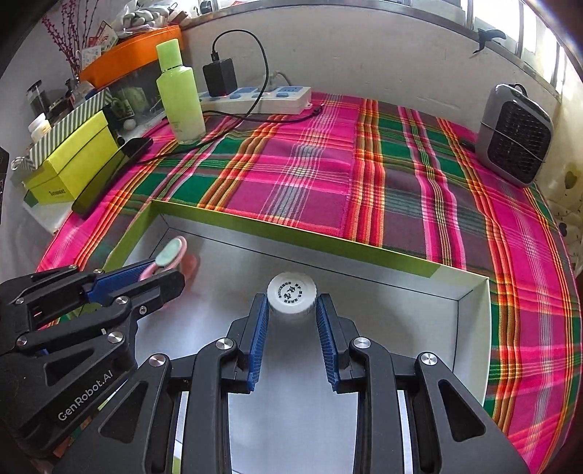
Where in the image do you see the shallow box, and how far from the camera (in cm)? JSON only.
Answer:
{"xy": [473, 321], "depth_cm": 9.3}

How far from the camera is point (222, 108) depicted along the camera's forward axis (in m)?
0.303

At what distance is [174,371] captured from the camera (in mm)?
65

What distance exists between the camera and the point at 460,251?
0.144 metres

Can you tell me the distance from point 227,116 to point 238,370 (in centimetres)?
35.0

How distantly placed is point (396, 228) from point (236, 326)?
13.7 cm

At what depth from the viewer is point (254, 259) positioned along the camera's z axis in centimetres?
15.3

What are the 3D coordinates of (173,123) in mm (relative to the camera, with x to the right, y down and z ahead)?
(-155, -162, 239)

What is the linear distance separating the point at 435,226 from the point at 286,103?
254 millimetres

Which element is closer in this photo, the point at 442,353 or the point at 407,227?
the point at 442,353

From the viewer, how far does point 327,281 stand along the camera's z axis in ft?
0.457

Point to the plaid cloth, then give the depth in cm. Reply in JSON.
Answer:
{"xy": [313, 175], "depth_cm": 20.1}

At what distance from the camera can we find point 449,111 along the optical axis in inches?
13.03

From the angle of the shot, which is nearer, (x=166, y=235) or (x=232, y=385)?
(x=232, y=385)

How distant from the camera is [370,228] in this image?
0.163 metres

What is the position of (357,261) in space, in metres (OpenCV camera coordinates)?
(0.039, 0.010, 0.124)

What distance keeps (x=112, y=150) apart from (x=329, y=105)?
0.409 meters

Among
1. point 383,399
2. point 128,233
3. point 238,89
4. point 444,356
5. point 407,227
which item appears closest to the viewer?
point 383,399

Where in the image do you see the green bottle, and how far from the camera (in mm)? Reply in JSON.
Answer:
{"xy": [180, 95], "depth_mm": 210}

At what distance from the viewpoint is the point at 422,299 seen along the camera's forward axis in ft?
0.410
